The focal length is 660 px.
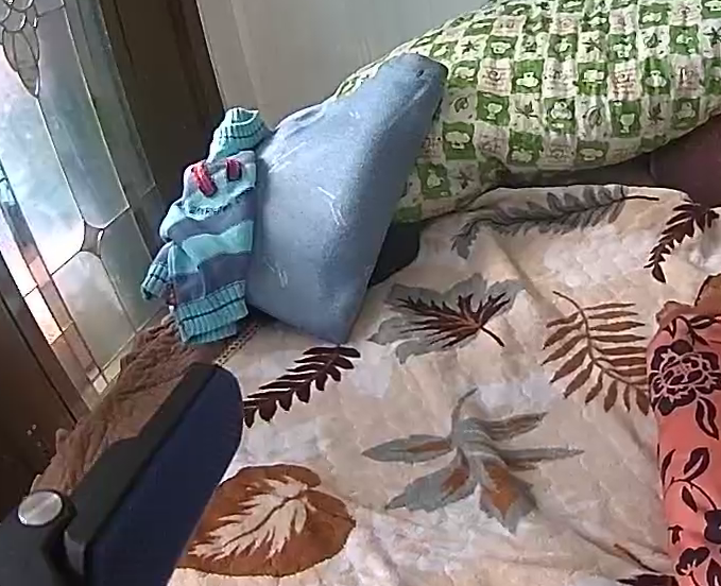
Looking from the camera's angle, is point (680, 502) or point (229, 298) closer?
point (680, 502)

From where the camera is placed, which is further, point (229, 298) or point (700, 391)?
point (229, 298)

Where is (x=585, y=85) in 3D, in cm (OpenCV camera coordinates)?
(25.4, -23.5, 68.3)

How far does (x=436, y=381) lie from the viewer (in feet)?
1.89

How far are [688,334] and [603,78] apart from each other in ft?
1.13

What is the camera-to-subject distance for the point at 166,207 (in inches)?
48.58

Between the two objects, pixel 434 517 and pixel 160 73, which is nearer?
pixel 434 517

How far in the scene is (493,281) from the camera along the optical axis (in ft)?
2.23

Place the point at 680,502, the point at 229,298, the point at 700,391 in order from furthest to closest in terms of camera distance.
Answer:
the point at 229,298, the point at 700,391, the point at 680,502

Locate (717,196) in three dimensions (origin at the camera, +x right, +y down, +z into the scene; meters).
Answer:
(0.458, -0.116, 0.745)

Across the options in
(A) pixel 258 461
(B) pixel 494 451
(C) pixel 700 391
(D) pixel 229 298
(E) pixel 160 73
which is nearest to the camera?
(C) pixel 700 391

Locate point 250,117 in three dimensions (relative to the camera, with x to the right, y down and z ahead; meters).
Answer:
(-0.151, -0.224, 0.830)

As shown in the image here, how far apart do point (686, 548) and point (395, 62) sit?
60.4 cm

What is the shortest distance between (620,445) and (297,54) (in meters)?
1.06

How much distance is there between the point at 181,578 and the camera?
463mm

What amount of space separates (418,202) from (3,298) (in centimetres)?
65.0

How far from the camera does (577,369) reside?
557 mm

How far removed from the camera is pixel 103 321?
3.633 ft

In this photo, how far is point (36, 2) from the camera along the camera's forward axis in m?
0.89

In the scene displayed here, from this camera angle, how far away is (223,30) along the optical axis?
1.27 m

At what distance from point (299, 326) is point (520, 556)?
0.35m

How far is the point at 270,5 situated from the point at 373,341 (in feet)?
2.87

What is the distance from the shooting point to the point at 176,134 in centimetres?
123.6
